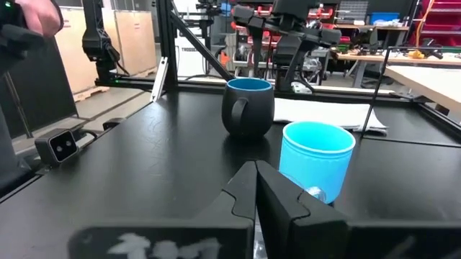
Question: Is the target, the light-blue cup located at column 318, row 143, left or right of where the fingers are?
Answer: right

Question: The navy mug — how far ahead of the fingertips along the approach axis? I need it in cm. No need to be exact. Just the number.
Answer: 31

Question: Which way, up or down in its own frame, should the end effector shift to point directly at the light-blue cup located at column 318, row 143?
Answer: down

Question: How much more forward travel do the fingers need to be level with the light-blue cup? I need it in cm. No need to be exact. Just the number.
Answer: 21

